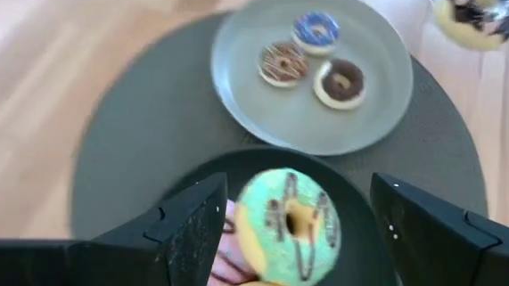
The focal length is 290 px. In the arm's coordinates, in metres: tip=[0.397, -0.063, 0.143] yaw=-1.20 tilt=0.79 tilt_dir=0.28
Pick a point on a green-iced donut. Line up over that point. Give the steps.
Green-iced donut: pixel (289, 226)
Where the gripper would land: (268, 221)
Offset right in the picture ≈ 0.014 m
Offset up in the picture ≈ -0.001 m
Picture right, in the arm's axes = (cos(yaw), sin(yaw)) = (cos(-1.20), sin(-1.20)) = (0.362, -0.932)
Picture up, in the arm's axes = (-sin(yaw), cos(yaw)) = (0.932, 0.362)
Move = offset right · picture right + offset up · picture up = 0.014 · (0.362, -0.932) + (-0.001) · (0.932, 0.362) = (0.004, -0.013) m
Target = tip + move = (0.397, -0.063) + (0.004, -0.013) = (0.401, -0.076) m
Length of the move = √(0.004² + (-0.013)²) = 0.014 m
Lined up before the move (within 0.02 m)? 0.014 < 0.02, so yes
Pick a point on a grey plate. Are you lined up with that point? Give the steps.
Grey plate: pixel (244, 106)
Where the gripper would land: (268, 221)
Offset right in the picture ≈ -0.018 m
Offset up in the picture ≈ 0.117 m
Picture right, in the arm's axes = (cos(yaw), sin(yaw)) = (cos(-1.20), sin(-1.20)) = (0.362, -0.932)
Picture up, in the arm's axes = (-sin(yaw), cos(yaw)) = (0.932, 0.362)
Move = offset right · picture right + offset up · picture up = -0.018 · (0.362, -0.932) + 0.117 · (0.932, 0.362) = (0.103, 0.059) m
Target = tip + move = (0.397, -0.063) + (0.103, 0.059) = (0.500, -0.004) m
Length of the move = √(0.103² + 0.059²) = 0.119 m
Lined up (within 0.02 m)? 0.119 ≥ 0.02, so no
